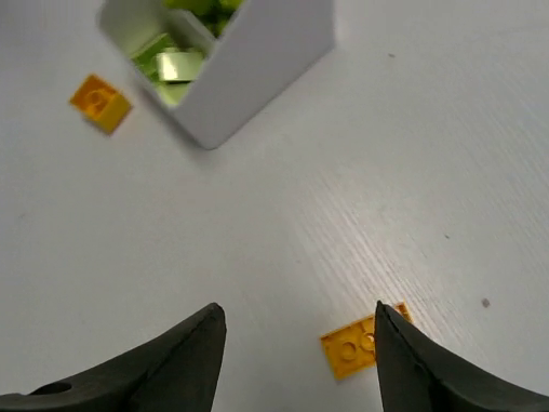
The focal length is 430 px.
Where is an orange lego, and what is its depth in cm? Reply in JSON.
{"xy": [96, 100], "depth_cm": 34.0}
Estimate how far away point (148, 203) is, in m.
0.341
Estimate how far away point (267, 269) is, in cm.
32.5
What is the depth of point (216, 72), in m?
0.269
